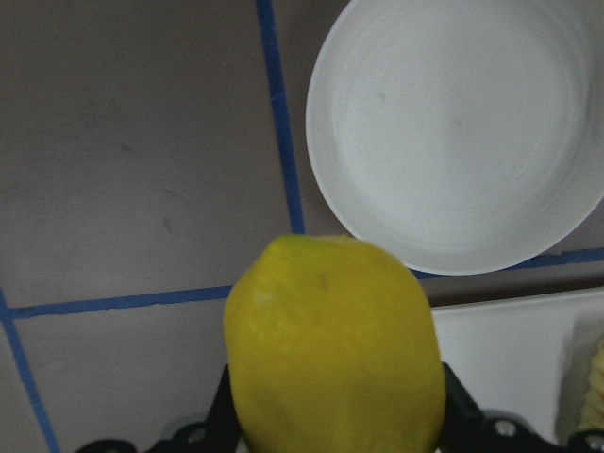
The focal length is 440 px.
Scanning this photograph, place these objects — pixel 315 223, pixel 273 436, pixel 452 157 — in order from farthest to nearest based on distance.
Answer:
pixel 315 223
pixel 452 157
pixel 273 436

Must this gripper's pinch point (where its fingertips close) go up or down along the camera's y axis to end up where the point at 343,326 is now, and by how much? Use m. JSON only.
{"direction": "up", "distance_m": 0.030}

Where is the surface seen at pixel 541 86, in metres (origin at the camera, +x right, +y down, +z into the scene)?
(0.152, -0.090, 0.280)

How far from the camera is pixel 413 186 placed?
30.0 cm

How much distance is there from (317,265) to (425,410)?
50 millimetres

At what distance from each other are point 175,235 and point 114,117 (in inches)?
3.54

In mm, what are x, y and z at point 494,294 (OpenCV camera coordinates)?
(142, 51, 328)

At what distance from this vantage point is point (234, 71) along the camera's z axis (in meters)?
0.284

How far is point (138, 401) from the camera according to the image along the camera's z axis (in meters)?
0.363

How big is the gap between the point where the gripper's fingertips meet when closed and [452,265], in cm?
17.0

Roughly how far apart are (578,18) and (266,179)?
0.216 meters

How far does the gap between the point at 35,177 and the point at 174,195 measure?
0.323ft

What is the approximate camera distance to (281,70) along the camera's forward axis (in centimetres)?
28.4

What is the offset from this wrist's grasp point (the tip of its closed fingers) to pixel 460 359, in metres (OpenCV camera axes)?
(0.110, 0.046, 0.182)

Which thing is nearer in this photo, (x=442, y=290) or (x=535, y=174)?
(x=535, y=174)

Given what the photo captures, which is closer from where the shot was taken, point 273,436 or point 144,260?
point 273,436

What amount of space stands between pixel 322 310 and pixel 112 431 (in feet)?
1.111

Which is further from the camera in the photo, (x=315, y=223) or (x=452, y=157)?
(x=315, y=223)

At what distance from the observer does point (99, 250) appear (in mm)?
324

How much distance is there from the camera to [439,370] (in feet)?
0.427

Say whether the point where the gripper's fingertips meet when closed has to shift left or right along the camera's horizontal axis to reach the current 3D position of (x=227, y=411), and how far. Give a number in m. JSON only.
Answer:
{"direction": "left", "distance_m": 0.033}

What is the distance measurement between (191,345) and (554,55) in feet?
1.069

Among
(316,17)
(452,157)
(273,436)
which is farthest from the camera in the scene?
(452,157)

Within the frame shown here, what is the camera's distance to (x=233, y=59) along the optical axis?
11.11 inches

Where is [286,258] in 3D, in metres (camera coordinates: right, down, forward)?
(-0.005, 0.009, 0.131)

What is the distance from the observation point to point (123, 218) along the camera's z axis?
31.6 cm

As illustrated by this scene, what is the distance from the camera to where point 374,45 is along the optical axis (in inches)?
10.73
